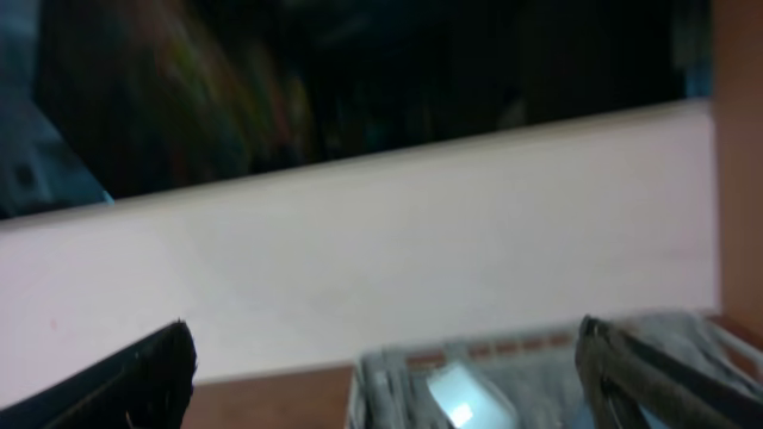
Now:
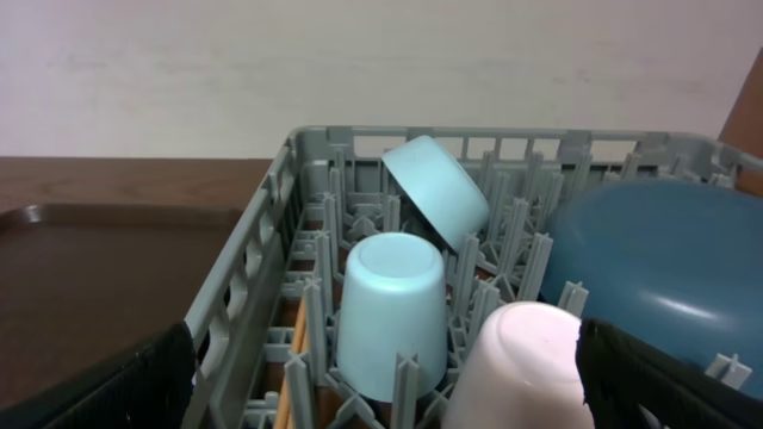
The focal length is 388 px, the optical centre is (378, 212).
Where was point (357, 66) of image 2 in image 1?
[397, 286]
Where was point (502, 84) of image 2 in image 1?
[513, 281]
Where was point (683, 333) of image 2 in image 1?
out of view
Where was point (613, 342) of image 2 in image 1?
on the gripper
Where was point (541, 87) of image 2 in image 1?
[546, 278]
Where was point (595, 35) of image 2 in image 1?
[576, 235]
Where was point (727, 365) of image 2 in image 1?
out of view
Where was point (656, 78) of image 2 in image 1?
[639, 256]
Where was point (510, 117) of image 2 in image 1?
[528, 304]
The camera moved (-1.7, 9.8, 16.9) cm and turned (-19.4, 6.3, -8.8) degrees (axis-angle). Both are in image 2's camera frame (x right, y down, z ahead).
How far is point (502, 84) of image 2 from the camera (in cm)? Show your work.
Match in image 1: (513, 281)
Lens distortion: small
Corrected for the turn = (513, 281) rotated by (19.4, -6.3, 8.8) degrees = (464, 165)
Parallax in y = 165 - 84 = 81 px
Pixels from centre = 165 - 212 = -47 px
Depth = (focal length × move down - pixels from centre × move ahead) / parallax = (388 × 9.8 - (-47) × 16.9) / 81 = (3802.4 - (-794.3)) / 81 = 4596.7 / 81 = 56.7 cm
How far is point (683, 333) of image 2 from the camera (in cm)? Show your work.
Match in image 1: out of view, so can't triangulate
Estimated depth ≈ 21.6 cm
